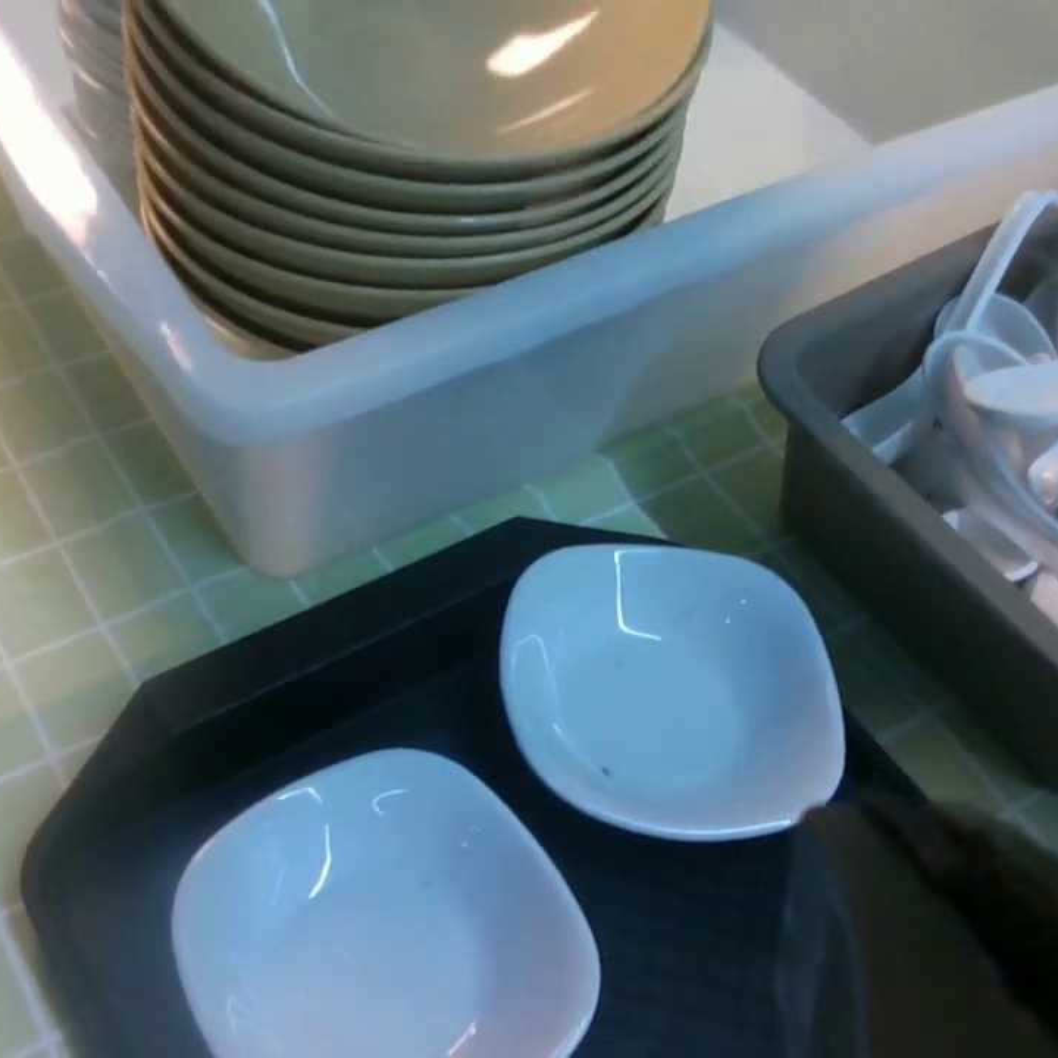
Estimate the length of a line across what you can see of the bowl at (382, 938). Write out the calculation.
Actual span ≈ 12.6 cm
Edges: (174, 903), (576, 903)
Span in pixels = 576 - 174 = 402 px
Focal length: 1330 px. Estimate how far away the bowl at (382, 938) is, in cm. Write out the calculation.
Depth = focal length * actual span / span in pixels = 1330 * 12.6 / 402 = 41.7 cm
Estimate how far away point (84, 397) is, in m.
0.565
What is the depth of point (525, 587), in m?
0.480
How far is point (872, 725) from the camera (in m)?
0.503
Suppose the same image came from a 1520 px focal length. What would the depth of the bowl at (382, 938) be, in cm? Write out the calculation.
Depth = focal length * actual span / span in pixels = 1520 * 12.6 / 402 = 47.6 cm
